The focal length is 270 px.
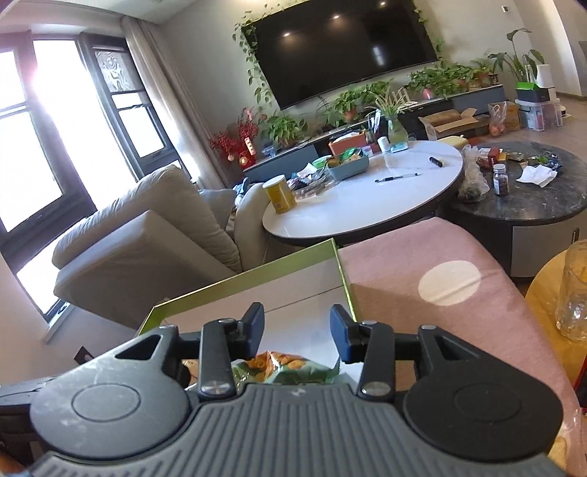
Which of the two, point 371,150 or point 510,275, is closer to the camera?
point 510,275

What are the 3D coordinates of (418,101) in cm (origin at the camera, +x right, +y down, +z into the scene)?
(108.2, -126.0, 200.6)

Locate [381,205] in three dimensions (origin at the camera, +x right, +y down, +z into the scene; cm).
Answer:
(22.6, -10.2, 69.9)

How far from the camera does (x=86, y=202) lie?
117.2 centimetres

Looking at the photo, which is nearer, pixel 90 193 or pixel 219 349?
pixel 219 349

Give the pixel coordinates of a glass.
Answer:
(576, 293)

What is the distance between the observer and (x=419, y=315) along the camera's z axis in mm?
245

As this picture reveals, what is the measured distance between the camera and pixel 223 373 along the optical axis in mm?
63

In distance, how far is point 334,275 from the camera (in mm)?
327

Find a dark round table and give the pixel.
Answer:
(531,198)

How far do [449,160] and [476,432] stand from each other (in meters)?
0.91

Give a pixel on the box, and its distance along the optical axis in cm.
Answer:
(301, 289), 33.7 cm

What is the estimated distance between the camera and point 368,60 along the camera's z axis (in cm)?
195.7

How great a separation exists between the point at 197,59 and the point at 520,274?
284.2 cm

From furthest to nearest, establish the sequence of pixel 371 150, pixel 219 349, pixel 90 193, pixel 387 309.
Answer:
1. pixel 90 193
2. pixel 371 150
3. pixel 387 309
4. pixel 219 349

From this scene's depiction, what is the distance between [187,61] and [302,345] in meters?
2.79

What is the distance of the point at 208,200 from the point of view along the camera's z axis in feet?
2.69

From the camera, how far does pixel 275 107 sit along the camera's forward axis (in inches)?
88.77

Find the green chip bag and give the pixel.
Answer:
(289, 371)

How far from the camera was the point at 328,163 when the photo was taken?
1015 mm

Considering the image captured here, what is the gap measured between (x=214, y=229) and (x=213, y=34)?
2.34m
